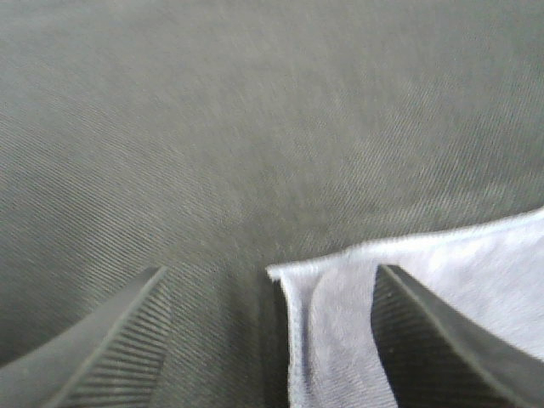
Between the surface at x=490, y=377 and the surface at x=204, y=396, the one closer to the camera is the surface at x=490, y=377.
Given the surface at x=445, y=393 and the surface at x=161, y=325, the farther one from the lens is the surface at x=161, y=325.
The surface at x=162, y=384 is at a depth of seventeen centimetres.
